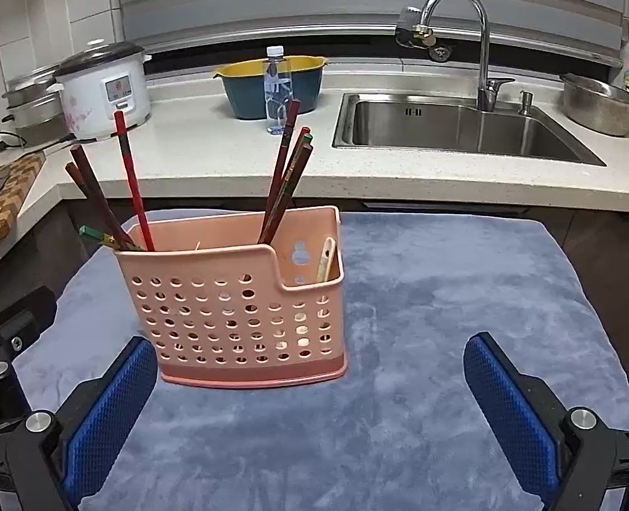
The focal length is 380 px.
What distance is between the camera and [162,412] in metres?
0.320

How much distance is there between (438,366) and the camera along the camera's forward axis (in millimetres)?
341

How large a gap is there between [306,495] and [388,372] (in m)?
0.138

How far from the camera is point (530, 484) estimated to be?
0.220ft

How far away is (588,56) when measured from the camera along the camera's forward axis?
87.2 centimetres

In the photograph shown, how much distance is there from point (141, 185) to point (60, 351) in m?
0.358

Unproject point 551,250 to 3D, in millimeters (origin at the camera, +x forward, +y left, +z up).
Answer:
(476, -342, 3)

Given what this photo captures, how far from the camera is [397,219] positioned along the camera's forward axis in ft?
1.836

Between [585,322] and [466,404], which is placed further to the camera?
[585,322]

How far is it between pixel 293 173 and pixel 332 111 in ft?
2.117

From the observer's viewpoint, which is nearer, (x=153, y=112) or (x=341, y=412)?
(x=341, y=412)

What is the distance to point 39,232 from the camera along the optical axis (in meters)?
0.627

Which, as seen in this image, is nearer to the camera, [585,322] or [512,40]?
[585,322]

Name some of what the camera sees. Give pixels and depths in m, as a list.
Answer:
- pale utensil [325, 258]: 0.340 m
- cloth [402, 436]: 0.288 m

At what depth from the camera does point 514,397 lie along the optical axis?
0.083m

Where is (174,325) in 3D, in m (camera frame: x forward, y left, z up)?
(0.310, 0.120, -0.061)

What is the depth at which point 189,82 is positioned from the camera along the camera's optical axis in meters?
1.071

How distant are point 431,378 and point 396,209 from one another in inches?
13.19
